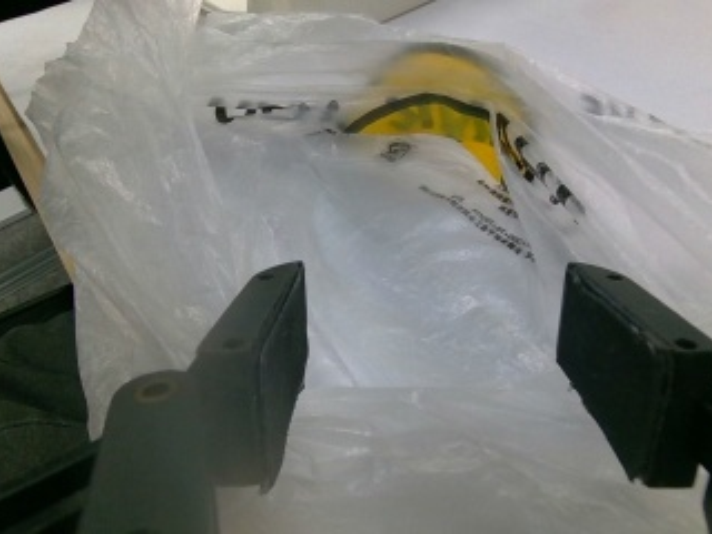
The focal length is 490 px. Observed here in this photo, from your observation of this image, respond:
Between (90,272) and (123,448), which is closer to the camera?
(123,448)

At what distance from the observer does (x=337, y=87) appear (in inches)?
9.40

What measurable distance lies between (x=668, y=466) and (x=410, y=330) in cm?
11.7

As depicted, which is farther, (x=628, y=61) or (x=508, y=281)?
(x=628, y=61)

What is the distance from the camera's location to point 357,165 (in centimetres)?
23.3

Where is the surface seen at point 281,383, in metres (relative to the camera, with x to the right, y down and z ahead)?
(-0.012, 0.019, 0.082)

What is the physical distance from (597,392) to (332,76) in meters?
0.202

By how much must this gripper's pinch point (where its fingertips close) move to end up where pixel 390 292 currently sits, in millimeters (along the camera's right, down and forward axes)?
(-3, 4, 83)

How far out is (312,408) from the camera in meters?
0.161

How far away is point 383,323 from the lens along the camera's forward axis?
187mm

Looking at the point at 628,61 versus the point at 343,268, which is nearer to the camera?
the point at 343,268

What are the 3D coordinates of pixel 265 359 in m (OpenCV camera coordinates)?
(-0.013, 0.014, 0.074)

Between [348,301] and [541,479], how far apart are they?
0.309ft

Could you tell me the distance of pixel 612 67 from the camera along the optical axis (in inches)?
10.94

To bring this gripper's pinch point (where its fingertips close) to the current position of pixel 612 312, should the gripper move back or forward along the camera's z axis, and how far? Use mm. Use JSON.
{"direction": "back", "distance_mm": 34}

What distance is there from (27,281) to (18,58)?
1.024m

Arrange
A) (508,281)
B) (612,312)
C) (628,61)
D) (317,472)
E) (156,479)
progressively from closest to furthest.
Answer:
(156,479), (612,312), (317,472), (508,281), (628,61)

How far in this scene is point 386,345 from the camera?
0.181m

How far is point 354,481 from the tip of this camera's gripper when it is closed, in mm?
72

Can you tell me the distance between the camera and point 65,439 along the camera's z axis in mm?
254

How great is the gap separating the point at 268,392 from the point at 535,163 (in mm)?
156

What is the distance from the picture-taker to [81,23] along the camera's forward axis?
45.2 cm

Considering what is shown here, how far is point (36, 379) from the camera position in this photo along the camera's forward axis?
313mm

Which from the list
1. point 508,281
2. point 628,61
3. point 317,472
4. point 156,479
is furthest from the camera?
point 628,61

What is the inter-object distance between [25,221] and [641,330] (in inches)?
66.17

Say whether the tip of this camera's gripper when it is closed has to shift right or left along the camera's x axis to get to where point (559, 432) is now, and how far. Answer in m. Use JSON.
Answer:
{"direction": "right", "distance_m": 0.042}

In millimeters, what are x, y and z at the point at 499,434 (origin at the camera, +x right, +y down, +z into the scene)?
(44, 51, 145)
